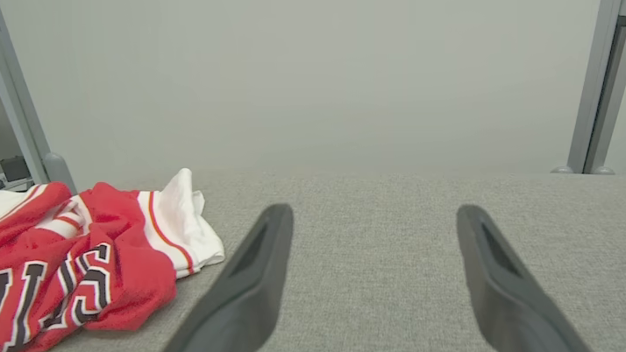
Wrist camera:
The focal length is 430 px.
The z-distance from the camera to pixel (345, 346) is 9 inches.
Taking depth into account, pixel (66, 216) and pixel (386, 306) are 9 inches apart.
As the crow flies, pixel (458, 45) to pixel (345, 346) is 21 inches.
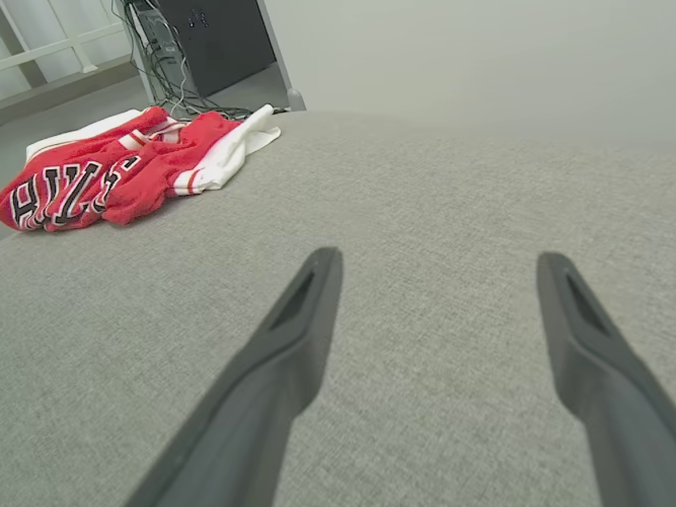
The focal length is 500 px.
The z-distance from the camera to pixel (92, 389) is 10 inches.
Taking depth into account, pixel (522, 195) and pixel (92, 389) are 10 inches apart.
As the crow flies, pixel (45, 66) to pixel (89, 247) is 110 inches.
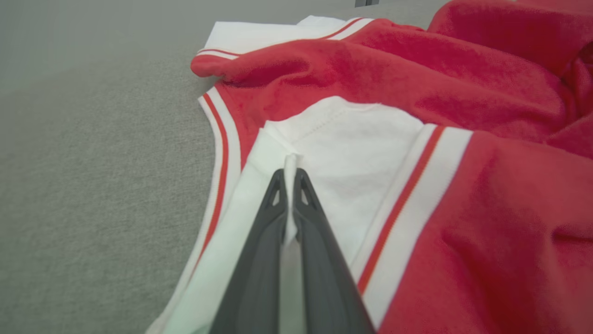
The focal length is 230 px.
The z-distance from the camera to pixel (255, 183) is 4 inches.
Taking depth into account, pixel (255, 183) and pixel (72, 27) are 24 inches apart.
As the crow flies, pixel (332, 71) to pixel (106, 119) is 7 inches.
